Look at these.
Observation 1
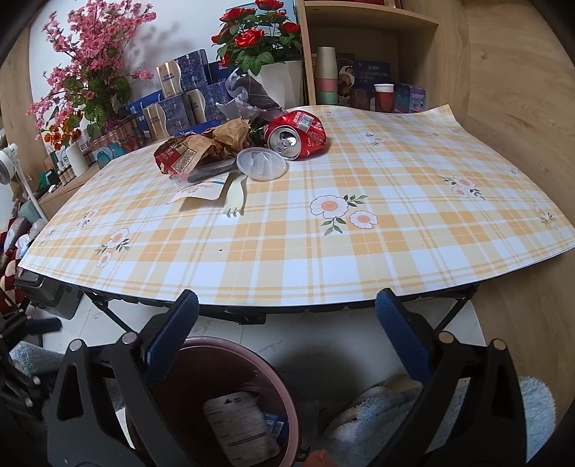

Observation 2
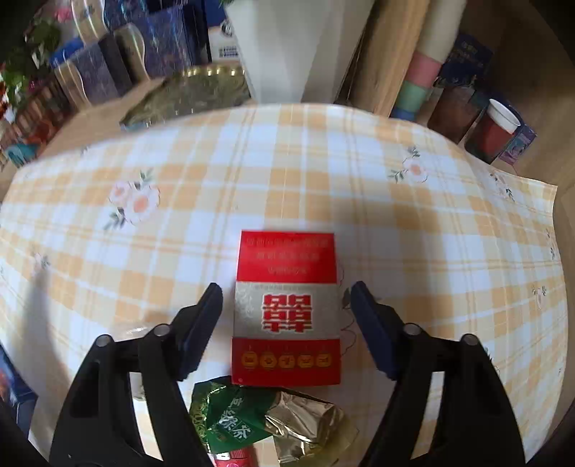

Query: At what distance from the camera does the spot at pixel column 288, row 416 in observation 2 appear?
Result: About 3.0in.
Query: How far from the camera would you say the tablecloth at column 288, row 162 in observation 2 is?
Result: 7.3in, roughly.
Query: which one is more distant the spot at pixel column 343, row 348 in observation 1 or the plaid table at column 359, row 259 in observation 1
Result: It's the spot at pixel column 343, row 348 in observation 1.
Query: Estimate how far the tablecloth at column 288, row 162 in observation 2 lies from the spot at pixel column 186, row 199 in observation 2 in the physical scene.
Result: It's about 3.6in.
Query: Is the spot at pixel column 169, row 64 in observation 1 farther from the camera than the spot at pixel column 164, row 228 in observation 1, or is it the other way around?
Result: That would be the spot at pixel column 169, row 64 in observation 1.
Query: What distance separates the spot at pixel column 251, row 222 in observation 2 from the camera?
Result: About 6.2in.
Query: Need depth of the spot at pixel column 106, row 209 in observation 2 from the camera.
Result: 6.1in, roughly.
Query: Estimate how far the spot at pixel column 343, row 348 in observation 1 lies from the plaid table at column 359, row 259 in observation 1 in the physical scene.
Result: 19.7in
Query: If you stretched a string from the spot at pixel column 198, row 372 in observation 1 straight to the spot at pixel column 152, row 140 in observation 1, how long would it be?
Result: About 37.3in apart.
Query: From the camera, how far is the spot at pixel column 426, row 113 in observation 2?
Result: Looks like 11.0in.
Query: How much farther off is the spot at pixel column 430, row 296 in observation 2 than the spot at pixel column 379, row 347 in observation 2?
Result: 2.5in, approximately.
